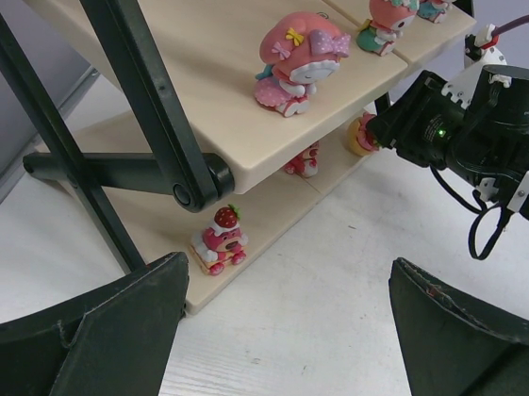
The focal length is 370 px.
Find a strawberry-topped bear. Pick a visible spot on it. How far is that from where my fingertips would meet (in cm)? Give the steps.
Where the fingertips would meet: pixel (287, 263), depth ~ 14.9 cm
Strawberry-topped bear: pixel (217, 245), depth ~ 35.1 cm
Ahead = object depth - fingertip depth = 35.1 - 14.9 = 20.2 cm
Right of the fingertips ~ -7.3 cm
Down from the fingertips ~ 0.6 cm
Distance = sqrt(ahead**2 + right**2 + down**2) = sqrt(20.2**2 + (-7.3)**2 + 0.6**2) = 21.5 cm
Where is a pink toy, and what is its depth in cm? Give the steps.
Location: (303, 51)
Opposite edges: (263, 104), (326, 19)
Span in pixels = sqrt((326 - 263)**2 + (104 - 19)**2) = 106 px
Real span ~ 5.5 cm
Distance from the camera = focal length * real span / span in pixels = 370 * 5.5 / 106 = 19.2 cm
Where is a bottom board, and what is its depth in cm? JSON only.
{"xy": [160, 226], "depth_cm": 38.2}
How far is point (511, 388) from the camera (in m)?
0.06
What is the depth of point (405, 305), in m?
0.13
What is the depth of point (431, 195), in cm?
62.1
